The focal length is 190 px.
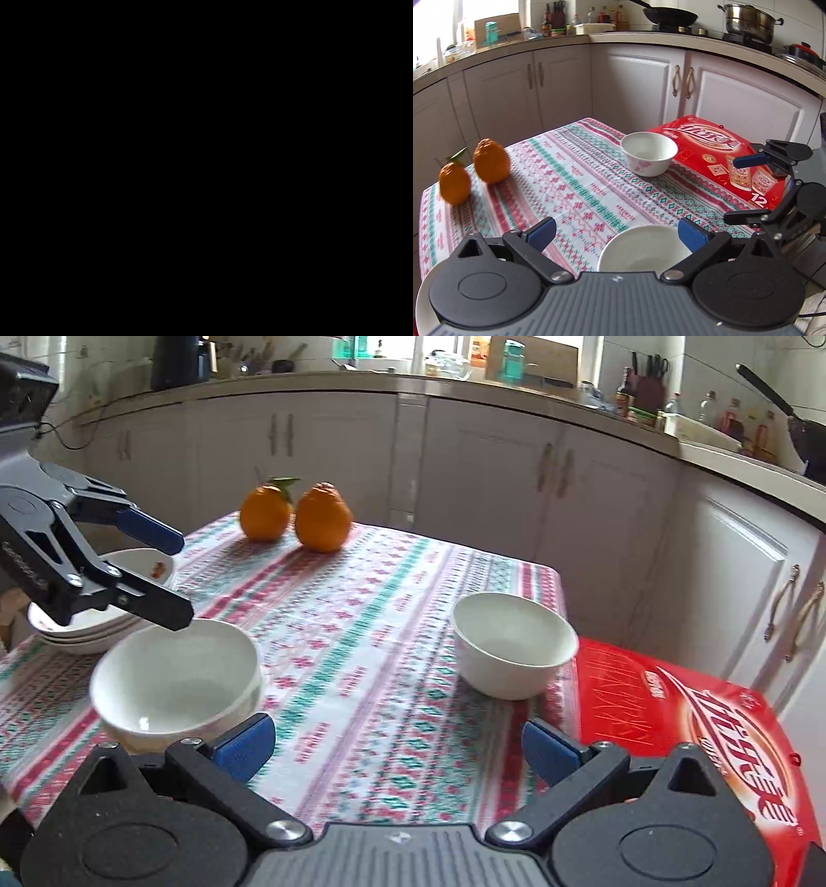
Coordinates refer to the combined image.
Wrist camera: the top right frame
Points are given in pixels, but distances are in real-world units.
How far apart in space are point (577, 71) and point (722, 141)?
0.924 metres

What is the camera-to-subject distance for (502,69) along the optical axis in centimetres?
71.8

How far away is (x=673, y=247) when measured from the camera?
7.56 inches

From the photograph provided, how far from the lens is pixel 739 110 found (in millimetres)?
613

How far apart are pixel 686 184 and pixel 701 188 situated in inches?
1.25

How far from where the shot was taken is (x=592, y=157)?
42.5 cm

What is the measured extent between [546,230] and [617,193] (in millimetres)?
224

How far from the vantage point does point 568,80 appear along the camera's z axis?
3.362 feet

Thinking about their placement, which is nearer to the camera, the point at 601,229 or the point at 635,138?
the point at 601,229

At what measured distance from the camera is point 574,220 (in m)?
0.289

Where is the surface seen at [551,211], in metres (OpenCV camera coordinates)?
(-0.109, 0.062, 0.300)

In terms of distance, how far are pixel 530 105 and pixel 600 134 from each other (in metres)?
0.670

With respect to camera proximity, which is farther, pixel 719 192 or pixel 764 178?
pixel 764 178

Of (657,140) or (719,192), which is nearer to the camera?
(719,192)

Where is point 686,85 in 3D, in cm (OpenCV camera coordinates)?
(29.4, -37.8, 72.5)

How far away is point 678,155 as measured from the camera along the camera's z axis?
0.458 m

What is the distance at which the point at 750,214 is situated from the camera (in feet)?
0.514
